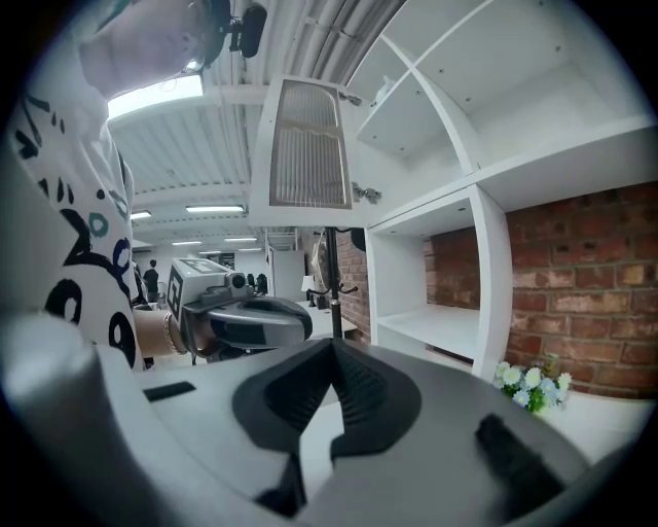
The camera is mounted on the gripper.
spatial distance the spot at column 361, row 120 to the spot at column 211, row 166 (millimetres): 2860
the spot at column 441, row 249 / the spot at column 240, row 343 distance (millimetres): 622
depth of the spot at column 203, row 295 (millimetres): 142
the spot at column 299, row 266 or the spot at column 390, row 170 farther away: spot at column 299, row 266
the spot at column 361, row 120 z distance from camera (millimetres): 453
lens-to-spot at column 240, row 343 distance (millimetres): 122
